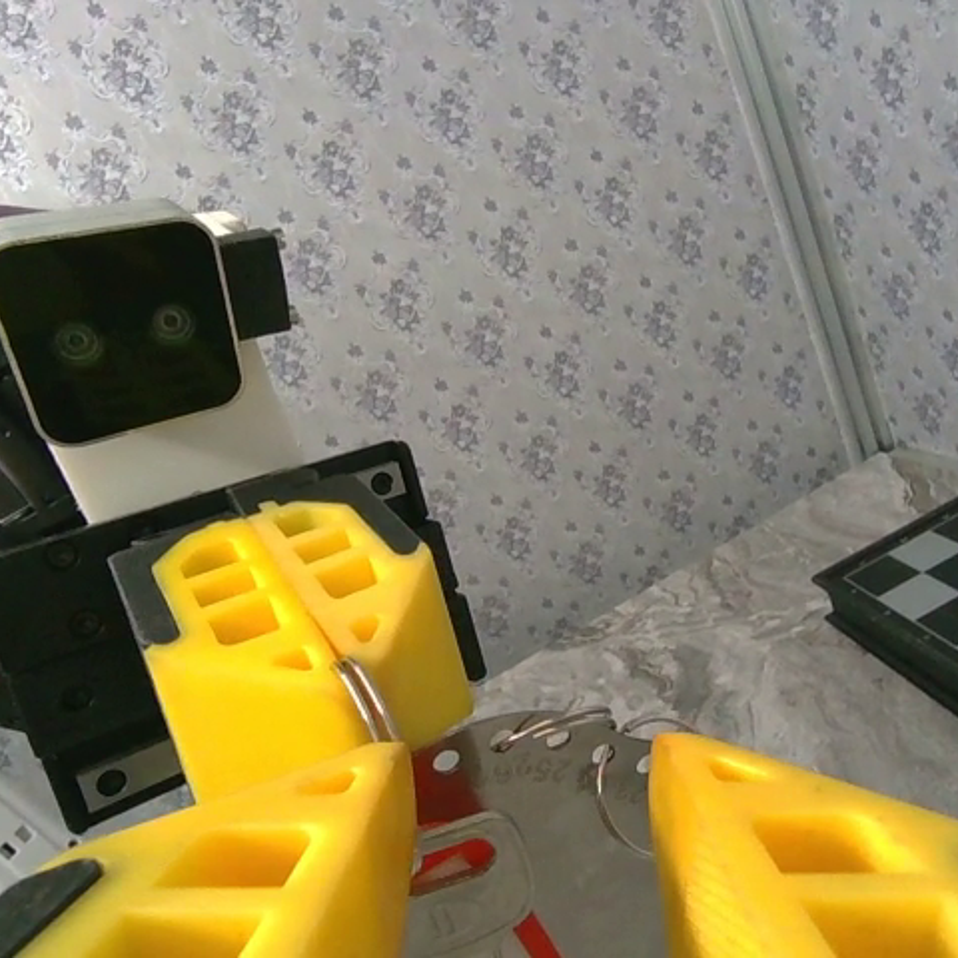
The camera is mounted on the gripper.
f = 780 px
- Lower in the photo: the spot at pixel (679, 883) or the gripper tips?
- the spot at pixel (679, 883)
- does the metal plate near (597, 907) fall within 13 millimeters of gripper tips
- no
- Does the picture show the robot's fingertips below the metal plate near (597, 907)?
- no
